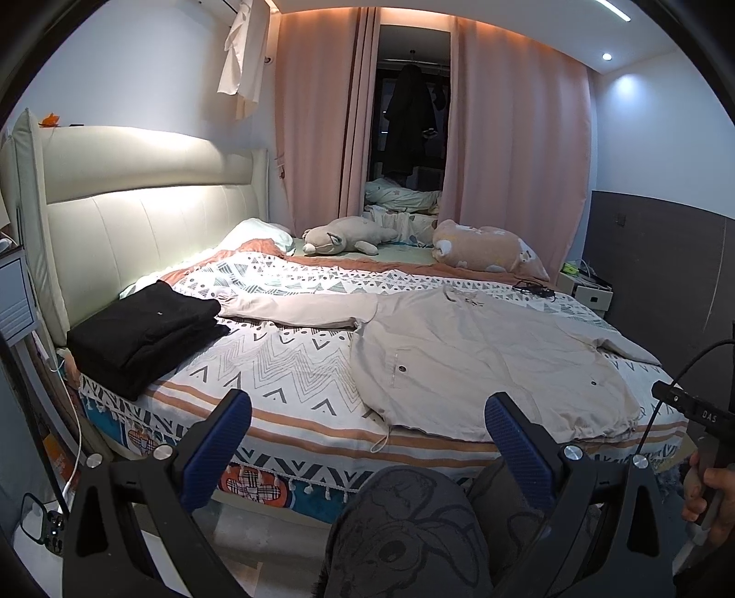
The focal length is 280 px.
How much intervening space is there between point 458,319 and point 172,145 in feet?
4.279

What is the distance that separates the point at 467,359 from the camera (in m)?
0.575

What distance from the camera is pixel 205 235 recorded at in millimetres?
1134

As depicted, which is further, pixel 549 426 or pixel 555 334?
pixel 555 334

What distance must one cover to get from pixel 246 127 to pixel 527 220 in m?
2.008

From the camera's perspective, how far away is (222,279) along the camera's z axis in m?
0.842

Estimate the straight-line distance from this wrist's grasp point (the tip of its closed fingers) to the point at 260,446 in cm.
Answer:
30.9

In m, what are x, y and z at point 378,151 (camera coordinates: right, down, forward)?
(0.109, -1.329, 2.089)

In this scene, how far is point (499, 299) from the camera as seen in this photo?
0.933 metres

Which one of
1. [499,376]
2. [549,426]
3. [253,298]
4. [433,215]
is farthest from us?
[433,215]

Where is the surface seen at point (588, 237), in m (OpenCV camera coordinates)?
(1.765, -0.592, 1.677)

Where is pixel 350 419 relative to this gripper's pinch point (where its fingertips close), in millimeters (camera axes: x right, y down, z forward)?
(-21, 121, 260)

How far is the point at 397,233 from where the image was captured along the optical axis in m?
1.777

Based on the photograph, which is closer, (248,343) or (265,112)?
(248,343)

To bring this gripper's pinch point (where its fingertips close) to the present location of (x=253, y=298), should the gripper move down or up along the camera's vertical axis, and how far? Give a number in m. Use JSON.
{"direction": "up", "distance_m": 0.075}

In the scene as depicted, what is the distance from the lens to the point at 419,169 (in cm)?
229.6

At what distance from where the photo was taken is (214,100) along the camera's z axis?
1.114 m

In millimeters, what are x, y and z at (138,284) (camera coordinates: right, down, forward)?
(-736, -89, 702)

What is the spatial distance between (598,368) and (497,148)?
5.325 feet

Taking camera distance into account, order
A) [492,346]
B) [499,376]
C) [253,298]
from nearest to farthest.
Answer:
[499,376], [492,346], [253,298]

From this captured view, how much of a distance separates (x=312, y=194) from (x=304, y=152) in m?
0.277

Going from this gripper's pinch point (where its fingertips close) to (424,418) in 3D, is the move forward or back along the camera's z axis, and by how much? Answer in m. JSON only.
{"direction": "forward", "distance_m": 0.254}

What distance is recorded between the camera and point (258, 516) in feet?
1.738

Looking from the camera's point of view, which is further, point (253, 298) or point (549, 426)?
point (253, 298)

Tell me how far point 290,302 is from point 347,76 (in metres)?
1.461

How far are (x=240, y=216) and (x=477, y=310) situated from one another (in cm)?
133.4

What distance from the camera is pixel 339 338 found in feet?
2.099
